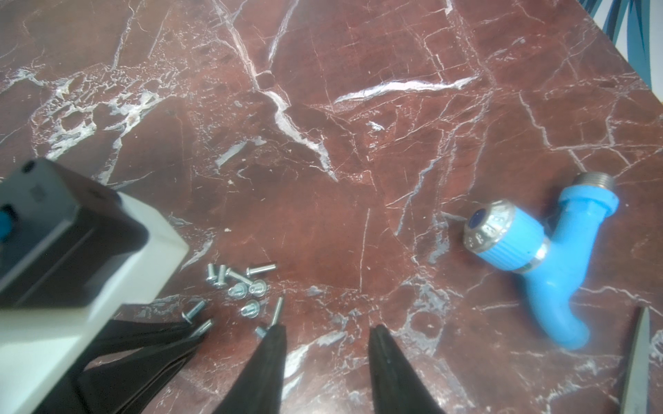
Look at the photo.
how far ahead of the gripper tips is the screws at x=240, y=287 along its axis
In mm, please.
71 mm

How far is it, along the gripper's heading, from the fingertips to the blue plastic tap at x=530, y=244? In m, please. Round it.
0.05 m

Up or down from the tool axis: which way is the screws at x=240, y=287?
down

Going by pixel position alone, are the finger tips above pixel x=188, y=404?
yes

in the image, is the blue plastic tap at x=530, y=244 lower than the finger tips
no

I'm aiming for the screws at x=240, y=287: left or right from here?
left

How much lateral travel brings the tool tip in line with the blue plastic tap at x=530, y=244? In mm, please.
right by 122 mm

